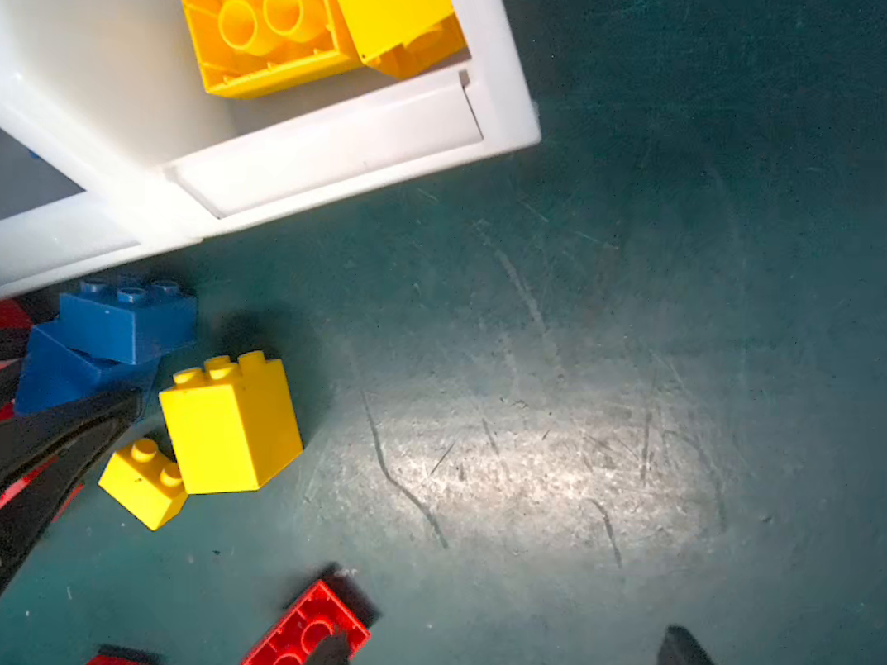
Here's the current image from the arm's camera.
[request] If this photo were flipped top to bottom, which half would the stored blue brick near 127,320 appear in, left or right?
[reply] left
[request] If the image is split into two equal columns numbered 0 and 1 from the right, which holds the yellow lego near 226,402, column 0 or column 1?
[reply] column 1
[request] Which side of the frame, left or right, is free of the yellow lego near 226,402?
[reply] right
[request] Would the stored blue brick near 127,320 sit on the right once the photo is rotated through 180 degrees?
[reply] yes
